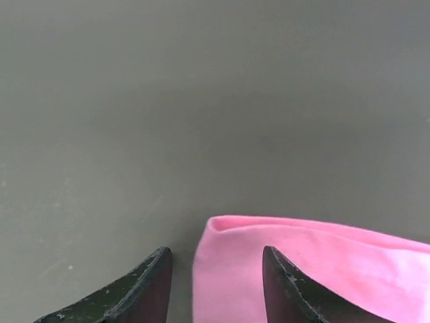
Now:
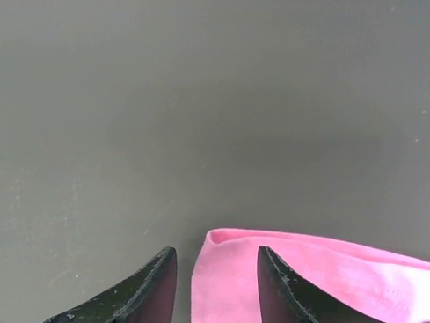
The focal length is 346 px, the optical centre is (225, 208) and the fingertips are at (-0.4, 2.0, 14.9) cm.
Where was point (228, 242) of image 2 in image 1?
[230, 231]
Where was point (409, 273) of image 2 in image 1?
[423, 259]
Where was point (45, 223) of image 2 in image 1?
[34, 211]
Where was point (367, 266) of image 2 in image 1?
[379, 252]
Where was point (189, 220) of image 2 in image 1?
[187, 209]
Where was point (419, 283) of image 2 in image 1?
out of view
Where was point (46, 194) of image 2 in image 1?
[35, 180]
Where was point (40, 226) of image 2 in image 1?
[29, 214]
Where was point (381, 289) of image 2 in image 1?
[393, 277]
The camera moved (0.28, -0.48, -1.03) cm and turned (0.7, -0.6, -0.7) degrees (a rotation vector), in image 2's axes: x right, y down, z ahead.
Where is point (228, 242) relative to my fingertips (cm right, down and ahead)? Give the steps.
Same point in image 1: (230, 231)
Lens distortion: small
With the camera's turn undone = (230, 231) rotated by (-0.7, 0.6, 0.7) degrees = (233, 235)
Parallax in y = 235 - 242 = -7 px, too small to triangulate
Depth ~ 16.2 cm
Right of the camera = (x - centre x) * depth / focal length = (228 - 225) * 16.2 / 346 = 0.1 cm
Down from the camera = (y - centre y) * depth / focal length = (242 - 208) * 16.2 / 346 = 1.6 cm
From the fingertips = (right, down, depth) - fingertips = (0.1, 1.6, 16.2) - (-0.4, 2.0, 14.9) = (0.5, -0.4, 1.3) cm
Is that point where the fingertips would close? maybe
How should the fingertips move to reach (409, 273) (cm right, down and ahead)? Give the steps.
Same point in image 1: (423, 259)
Lens distortion: small
With the camera's turn undone = (423, 259) rotated by (-0.7, 0.6, 0.7) degrees = (428, 266)
Parallax in x = 428 - 409 = 19 px
Pixels from centre = 428 - 225 = 203 px
Depth = (focal length * move right - pixels from centre * move ahead) / parallax = (346 * 0.28 - 203 * (-1.03)) / 19 = (96.88 - (-209.09)) / 19 = 305.97 / 19 = 16.1 cm
Right of the camera = (x - centre x) * depth / focal length = (409 - 225) * 16.1 / 346 = 8.6 cm
Down from the camera = (y - centre y) * depth / focal length = (273 - 208) * 16.1 / 346 = 3.0 cm
From the fingertips = (right, down, depth) - fingertips = (8.6, 3.0, 16.1) - (-0.4, 2.0, 14.9) = (9.0, 1.0, 1.2) cm
Is that point where the fingertips would close? no
